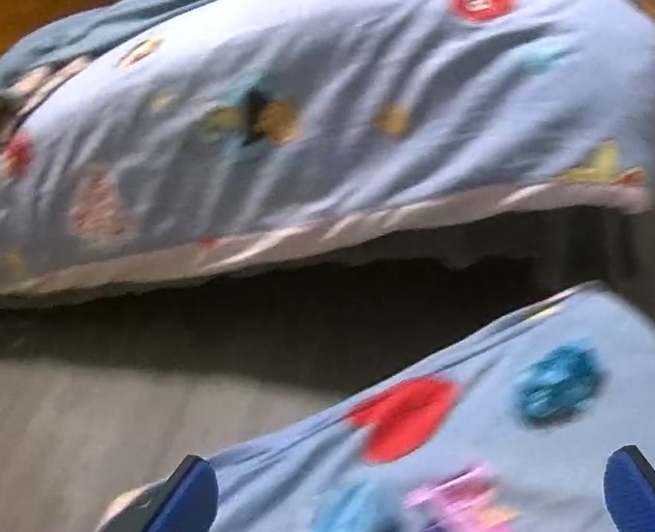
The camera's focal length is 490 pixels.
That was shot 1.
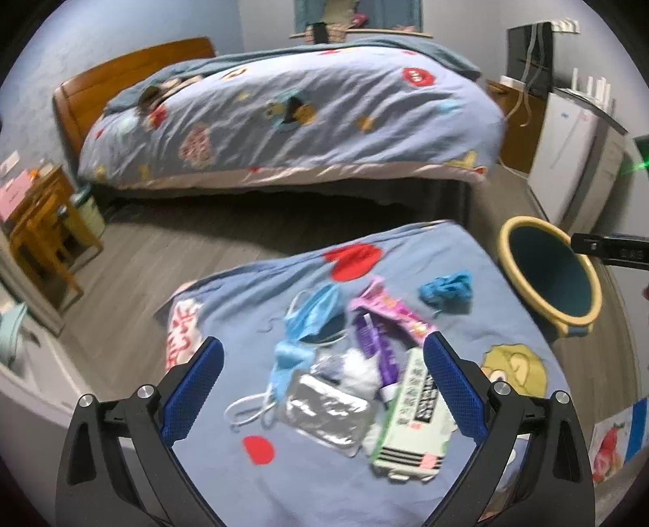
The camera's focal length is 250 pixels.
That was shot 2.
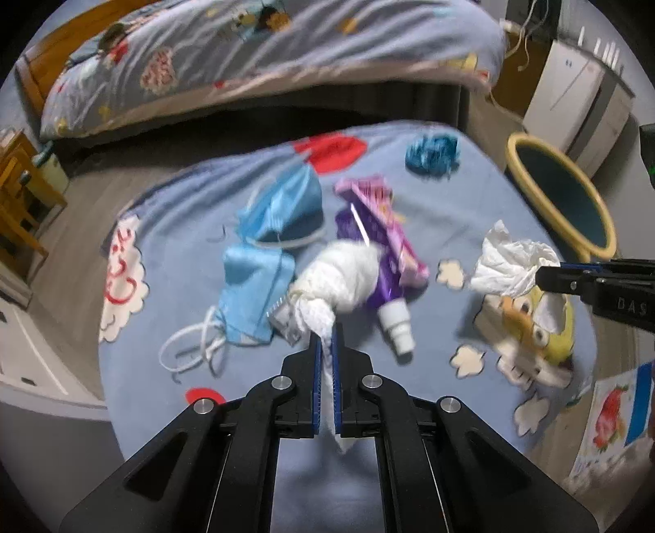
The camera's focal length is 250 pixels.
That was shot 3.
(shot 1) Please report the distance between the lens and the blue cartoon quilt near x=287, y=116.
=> Approximately 589 millimeters
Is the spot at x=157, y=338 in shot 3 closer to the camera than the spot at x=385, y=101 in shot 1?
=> Yes
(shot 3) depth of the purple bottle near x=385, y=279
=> Approximately 181 millimeters
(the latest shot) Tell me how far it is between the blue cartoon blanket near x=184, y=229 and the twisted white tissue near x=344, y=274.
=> Approximately 183 millimeters
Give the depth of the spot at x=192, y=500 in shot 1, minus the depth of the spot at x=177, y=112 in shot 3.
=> -428 millimeters
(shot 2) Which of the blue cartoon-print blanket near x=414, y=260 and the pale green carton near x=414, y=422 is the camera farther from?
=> The blue cartoon-print blanket
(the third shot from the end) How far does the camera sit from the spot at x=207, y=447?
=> Approximately 708 millimeters
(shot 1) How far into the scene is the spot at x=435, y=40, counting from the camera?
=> Approximately 478 millimeters
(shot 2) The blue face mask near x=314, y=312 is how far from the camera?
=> Approximately 278 millimeters
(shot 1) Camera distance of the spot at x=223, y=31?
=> Approximately 627 millimeters
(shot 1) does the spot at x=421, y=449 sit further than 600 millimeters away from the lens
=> No
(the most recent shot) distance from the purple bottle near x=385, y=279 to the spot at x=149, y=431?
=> Approximately 231 millimeters
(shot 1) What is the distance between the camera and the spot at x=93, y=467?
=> Approximately 748 millimeters
